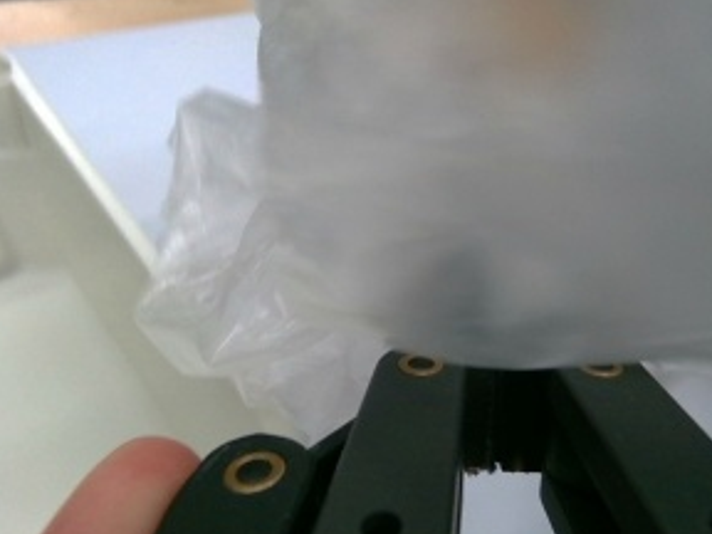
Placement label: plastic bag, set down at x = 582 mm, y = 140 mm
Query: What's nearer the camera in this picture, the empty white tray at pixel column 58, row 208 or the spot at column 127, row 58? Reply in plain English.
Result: Out of the empty white tray at pixel column 58, row 208 and the spot at column 127, row 58, closest to the camera is the empty white tray at pixel column 58, row 208.
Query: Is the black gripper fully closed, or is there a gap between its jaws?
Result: Open, with a gap
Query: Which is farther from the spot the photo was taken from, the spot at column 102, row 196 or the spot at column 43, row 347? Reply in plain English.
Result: Seen from the camera, of the spot at column 102, row 196 and the spot at column 43, row 347 the further one is the spot at column 43, row 347.
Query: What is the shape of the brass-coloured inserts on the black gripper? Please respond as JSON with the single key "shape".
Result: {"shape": "ring"}
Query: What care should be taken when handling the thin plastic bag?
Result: Grip gently to avoid tearing
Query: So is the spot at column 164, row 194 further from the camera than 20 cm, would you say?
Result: yes
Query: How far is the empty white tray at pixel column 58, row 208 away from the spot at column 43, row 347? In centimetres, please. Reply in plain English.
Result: distance from the empty white tray at pixel column 58, row 208 to the spot at column 43, row 347 is roughly 5.1 cm
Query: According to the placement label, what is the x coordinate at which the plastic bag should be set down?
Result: 582 mm
